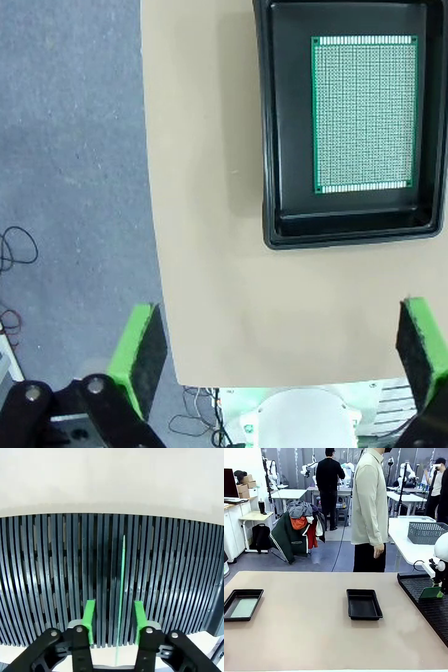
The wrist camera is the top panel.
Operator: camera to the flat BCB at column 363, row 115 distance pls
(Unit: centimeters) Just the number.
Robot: 32.5
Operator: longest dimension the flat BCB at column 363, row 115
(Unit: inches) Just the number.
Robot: 4.7
